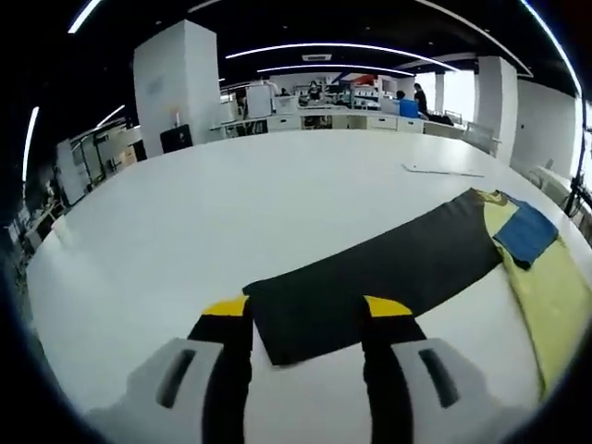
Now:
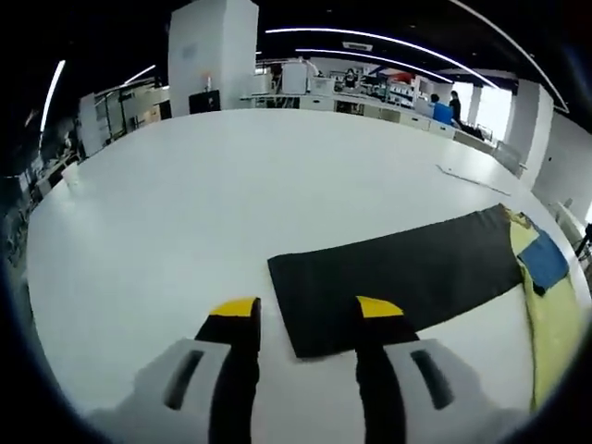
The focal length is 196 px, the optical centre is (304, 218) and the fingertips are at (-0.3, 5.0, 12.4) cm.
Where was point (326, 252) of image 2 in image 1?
[298, 272]
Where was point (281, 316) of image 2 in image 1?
[261, 341]
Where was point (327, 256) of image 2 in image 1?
[299, 276]
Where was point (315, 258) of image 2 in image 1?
[288, 280]
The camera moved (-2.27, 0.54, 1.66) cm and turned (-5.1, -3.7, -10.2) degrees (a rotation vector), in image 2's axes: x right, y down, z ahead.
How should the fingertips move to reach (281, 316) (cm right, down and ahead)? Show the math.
Same point in image 1: (261, 341)
Lens distortion: too large to triangulate
Depth ≈ 13.2 cm
Right of the camera ≈ -1.7 cm
Down from the camera ≈ 7.3 cm
From the fingertips = (right, down, depth) - fingertips = (-1.7, 7.3, 13.2) - (-0.3, 5.0, 12.4) = (-1.4, 2.3, 0.8) cm
Would closing now pinch that exact spot? no
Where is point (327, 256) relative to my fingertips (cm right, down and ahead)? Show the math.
Same point in image 1: (299, 276)
Lens distortion: small
With the camera's turn undone = (299, 276) rotated by (5.1, 3.7, 10.2) degrees = (303, 257)
Parallax in x = 303 - 327 = -24 px
Pixels from centre = 303 - 304 = -1 px
Depth = (focal length * move right - pixels from centre * move ahead) / parallax = (196 * (-2.27) - (-1) * 1.66) / (-24) = (-444.92 - (-1.66)) / (-24) = -443.26 / (-24) = 18.5 cm
Right of the camera = (x - centre x) * depth / focal length = (327 - 304) * 18.5 / 196 = 2.2 cm
Down from the camera = (y - centre y) * depth / focal length = (256 - 218) * 18.5 / 196 = 3.6 cm
From the fingertips = (right, down, depth) - fingertips = (2.2, 3.6, 18.5) - (-0.3, 5.0, 12.4) = (2.5, -1.4, 6.1) cm
Would closing now pinch that exact spot? no
